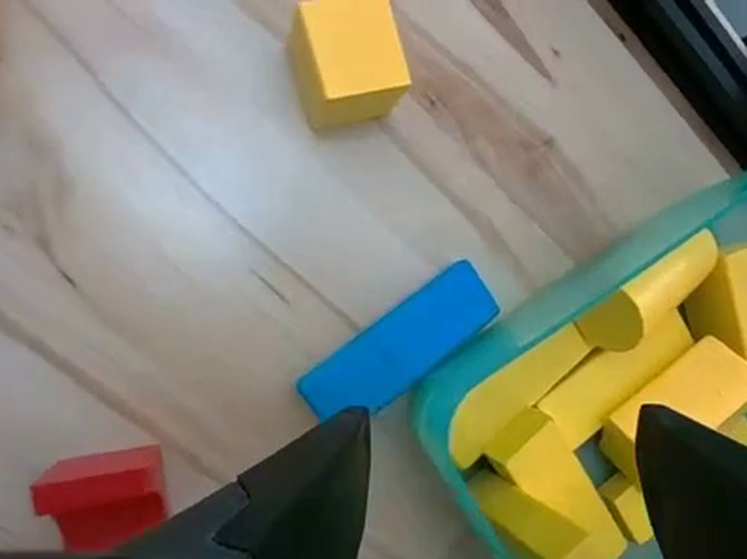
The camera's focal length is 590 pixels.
**Is the 1 centimetre opening of the gripper too small for the blue block seen at (366, 375)? Write 1 for yes and 0 for no.**
1

**For the red block seen at (101, 490) to end up at the yellow block seen at (616, 322), does it shift right or left?**
Right

**one word, left or right: which side of the red block seen at (101, 490) is the blue block seen at (366, 375) on in the picture?**
Right

**Taking the red block seen at (101, 490) as the starting point, is the yellow block seen at (616, 322) up or down in the frame?**
Up

**To reach the red block seen at (101, 490) in this image, which way should the blue block seen at (366, 375) go vertically?**
Down

